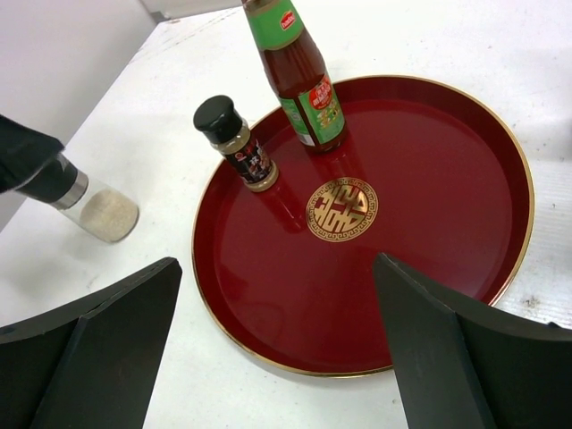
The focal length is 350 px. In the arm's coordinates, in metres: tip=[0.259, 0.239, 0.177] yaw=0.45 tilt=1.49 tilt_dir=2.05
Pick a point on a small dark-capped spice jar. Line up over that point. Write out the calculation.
Small dark-capped spice jar: pixel (217, 120)
Where the gripper would land: (362, 348)
Error right in the picture ≈ -0.075 m
Error up in the picture ≈ 0.173 m
Picture right, in the arm's axes = (cos(yaw), sin(yaw)) = (cos(0.45), sin(0.45)) = (0.900, 0.435)
Picture up, in the arm's axes = (-sin(yaw), cos(yaw)) = (-0.435, 0.900)
Move = error right × picture right + error up × picture up = -0.075 × (0.900, 0.435) + 0.173 × (-0.435, 0.900) = (-0.143, 0.123) m
Target = tip + move = (0.259, 0.239) + (-0.143, 0.123) = (0.116, 0.362) m
Length of the move = √((-0.143)² + 0.123²) = 0.189 m
Lined up before the move (within 0.02 m)? 0.189 ≥ 0.02, so no
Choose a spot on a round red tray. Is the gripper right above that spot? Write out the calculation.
Round red tray: pixel (425, 185)
Where the gripper would land: (362, 348)
Error right in the picture ≈ 0.076 m
Error up in the picture ≈ 0.131 m
Picture right, in the arm's axes = (cos(yaw), sin(yaw)) = (cos(0.45), sin(0.45)) = (0.900, 0.435)
Picture up, in the arm's axes = (-sin(yaw), cos(yaw)) = (-0.435, 0.900)
Move = error right × picture right + error up × picture up = 0.076 × (0.900, 0.435) + 0.131 × (-0.435, 0.900) = (0.011, 0.151) m
Target = tip + move = (0.259, 0.239) + (0.011, 0.151) = (0.270, 0.390) m
Length of the move = √(0.011² + 0.151²) = 0.151 m
Lined up (within 0.02 m)? 0.151 ≥ 0.02, so no
